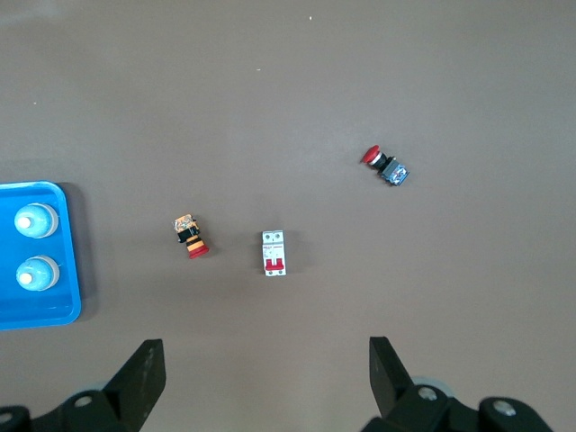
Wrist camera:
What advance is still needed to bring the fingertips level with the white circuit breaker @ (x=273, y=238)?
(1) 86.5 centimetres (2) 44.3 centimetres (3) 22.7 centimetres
2

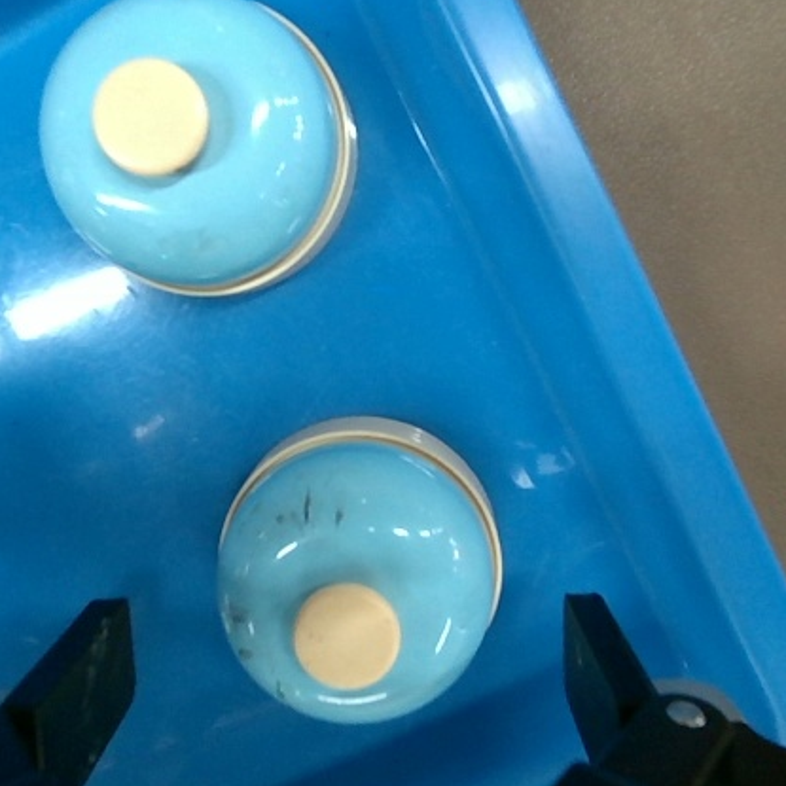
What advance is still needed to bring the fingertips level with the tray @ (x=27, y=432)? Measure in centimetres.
1.7 centimetres

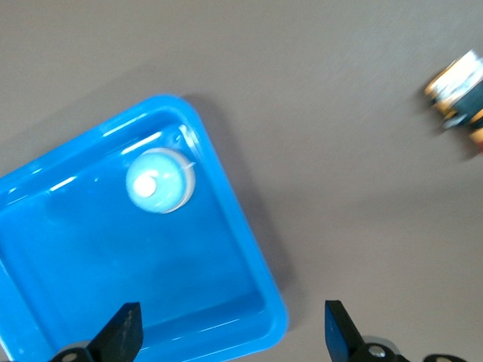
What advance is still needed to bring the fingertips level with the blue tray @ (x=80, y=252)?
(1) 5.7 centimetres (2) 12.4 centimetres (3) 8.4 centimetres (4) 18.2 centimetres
4

